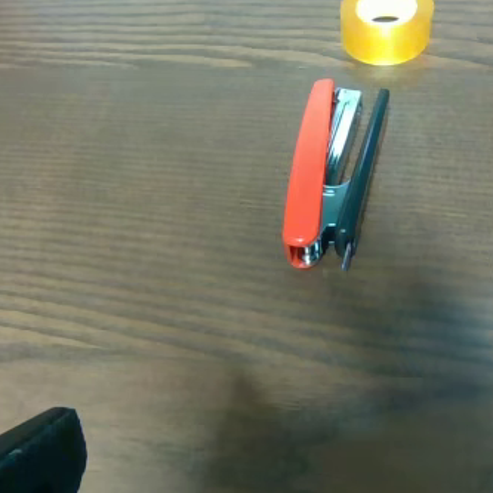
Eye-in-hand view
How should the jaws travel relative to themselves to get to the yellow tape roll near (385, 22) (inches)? 1.8 inches right; 3.0 inches up; 8.5 inches forward
